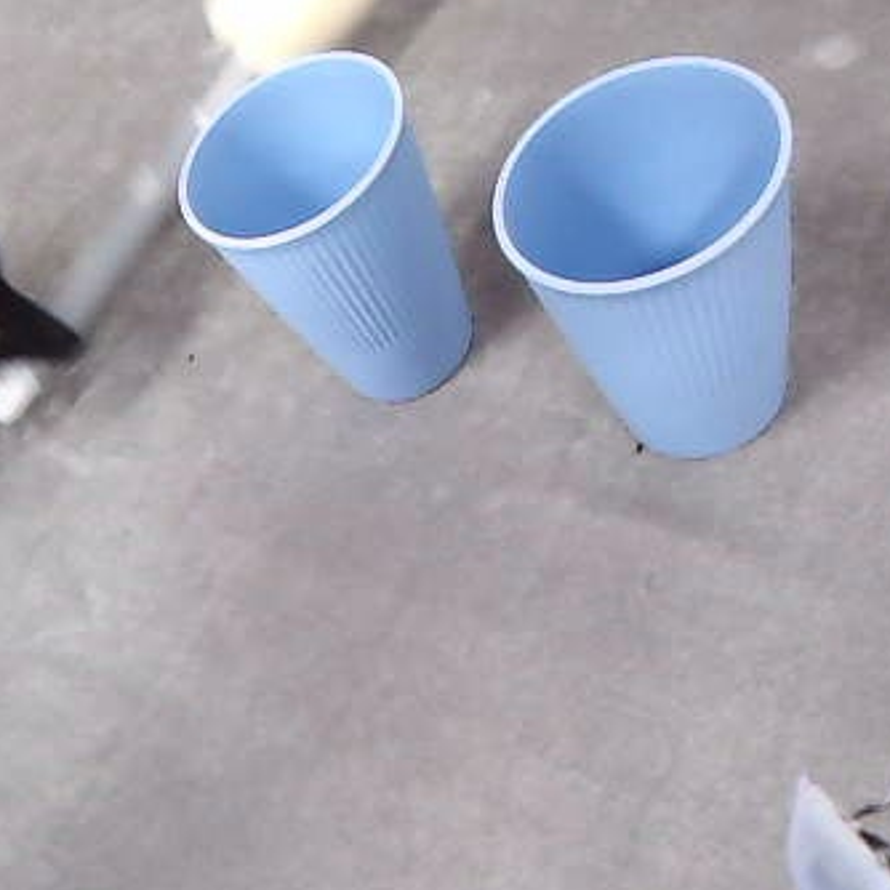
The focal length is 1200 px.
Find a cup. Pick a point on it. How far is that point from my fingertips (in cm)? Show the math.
Where the fingertips would meet: at (393, 838), depth ≈ 13.4 cm
Cup: at (643, 222), depth ≈ 39.1 cm
Forward = object depth − fingertip depth = 39.1 − 13.4 = 25.7 cm
Right of the fingertips ≈ 8.1 cm
Down from the fingertips ≈ -15.1 cm
Straight-line distance = √(forward² + right² + down²) = √(25.7² + 8.1² + (-15.1)²) = 30.9 cm
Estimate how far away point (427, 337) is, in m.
0.443
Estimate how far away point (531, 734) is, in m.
0.391
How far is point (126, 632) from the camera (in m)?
0.480
